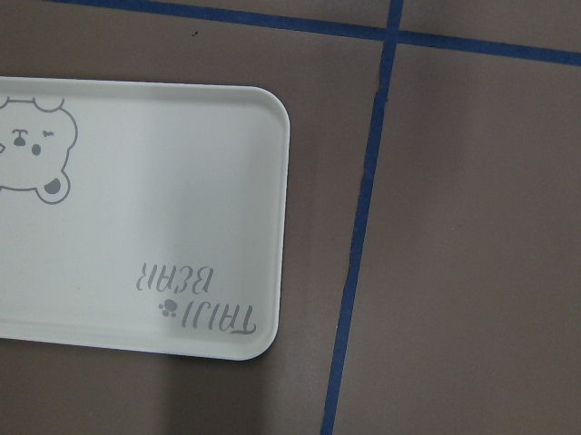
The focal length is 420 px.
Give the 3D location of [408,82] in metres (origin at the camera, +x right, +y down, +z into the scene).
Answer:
(0.094, -0.107, 0.337)

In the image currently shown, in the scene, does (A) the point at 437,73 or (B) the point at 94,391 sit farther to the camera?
(B) the point at 94,391

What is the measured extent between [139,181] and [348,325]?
212mm

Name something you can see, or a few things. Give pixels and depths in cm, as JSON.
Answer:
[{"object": "tray", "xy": [137, 217], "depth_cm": 35.5}]

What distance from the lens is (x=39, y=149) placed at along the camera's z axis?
358mm

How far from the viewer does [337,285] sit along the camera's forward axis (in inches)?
13.66

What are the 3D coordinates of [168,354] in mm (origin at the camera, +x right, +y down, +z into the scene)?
(-105, 119, 359)

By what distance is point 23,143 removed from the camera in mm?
359

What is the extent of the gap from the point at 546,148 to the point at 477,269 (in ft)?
0.361

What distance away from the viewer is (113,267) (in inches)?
14.10

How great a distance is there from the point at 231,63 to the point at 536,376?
0.357 m

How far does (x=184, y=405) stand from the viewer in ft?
1.183

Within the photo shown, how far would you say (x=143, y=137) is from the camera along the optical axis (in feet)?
1.152

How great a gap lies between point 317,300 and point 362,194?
9.5 centimetres

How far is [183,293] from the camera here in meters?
0.354

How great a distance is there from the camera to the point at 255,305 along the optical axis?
350 mm

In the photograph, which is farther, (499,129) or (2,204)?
(2,204)
